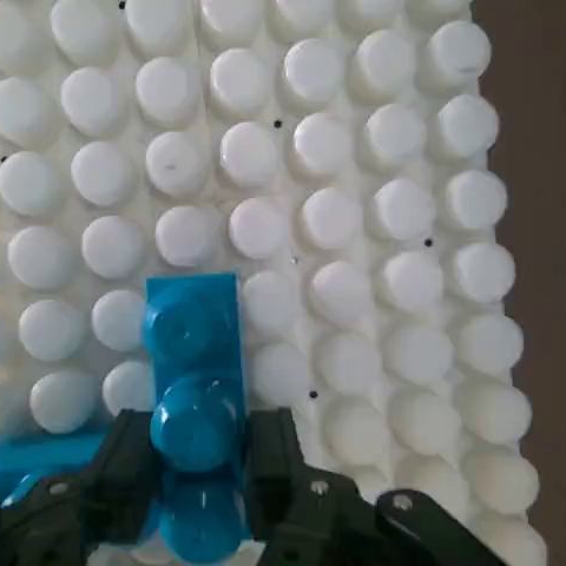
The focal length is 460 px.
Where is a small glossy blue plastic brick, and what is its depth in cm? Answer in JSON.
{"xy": [190, 324], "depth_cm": 13.1}
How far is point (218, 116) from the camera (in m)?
0.197
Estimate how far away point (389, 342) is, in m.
0.200
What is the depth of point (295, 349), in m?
0.198
